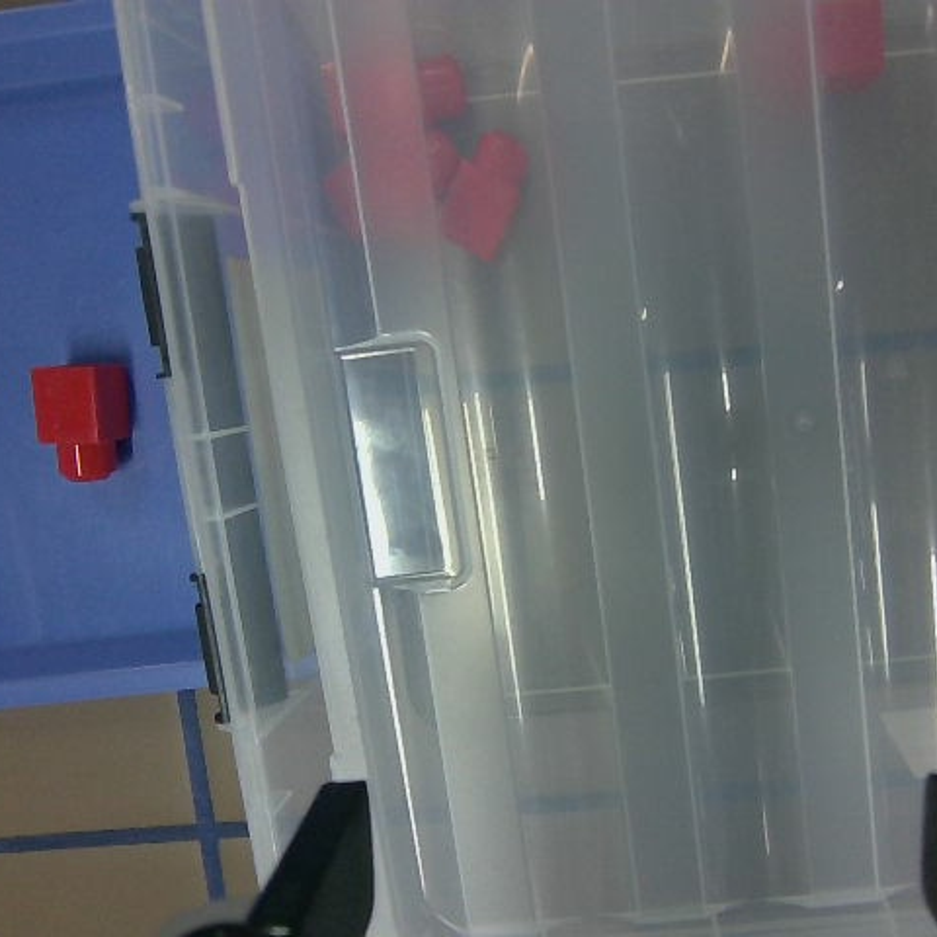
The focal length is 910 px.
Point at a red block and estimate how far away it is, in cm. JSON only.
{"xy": [82, 414], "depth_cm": 43.5}
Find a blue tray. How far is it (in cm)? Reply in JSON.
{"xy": [20, 235], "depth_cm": 45.0}
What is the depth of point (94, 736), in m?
0.492
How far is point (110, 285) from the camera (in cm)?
45.4
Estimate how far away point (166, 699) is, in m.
0.488
